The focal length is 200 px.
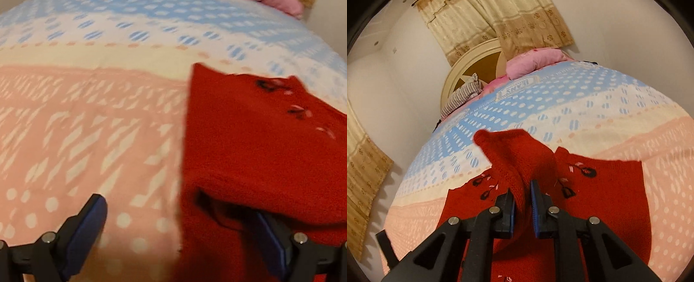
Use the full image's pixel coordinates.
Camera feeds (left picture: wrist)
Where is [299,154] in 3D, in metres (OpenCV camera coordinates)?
(0.102, 0.011, 0.138)

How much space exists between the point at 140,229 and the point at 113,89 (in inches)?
5.31

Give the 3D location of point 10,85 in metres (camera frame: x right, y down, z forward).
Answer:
(-0.198, -0.068, 0.175)

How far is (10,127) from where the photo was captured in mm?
141

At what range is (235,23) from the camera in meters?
0.410

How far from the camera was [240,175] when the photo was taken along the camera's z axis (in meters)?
0.118

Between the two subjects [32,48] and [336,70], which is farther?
[336,70]

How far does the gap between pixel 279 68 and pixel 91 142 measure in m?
0.292

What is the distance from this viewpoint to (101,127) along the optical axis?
0.503 ft

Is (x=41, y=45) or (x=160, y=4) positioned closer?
(x=41, y=45)

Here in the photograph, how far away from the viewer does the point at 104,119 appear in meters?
0.159

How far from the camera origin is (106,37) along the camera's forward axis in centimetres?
25.8

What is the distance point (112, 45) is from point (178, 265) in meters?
0.264

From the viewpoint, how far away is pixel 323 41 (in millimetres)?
644

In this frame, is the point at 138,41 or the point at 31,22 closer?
the point at 138,41

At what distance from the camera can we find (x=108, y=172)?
128 mm

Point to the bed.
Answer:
(49, 124)

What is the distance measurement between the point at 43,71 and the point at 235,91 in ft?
0.736
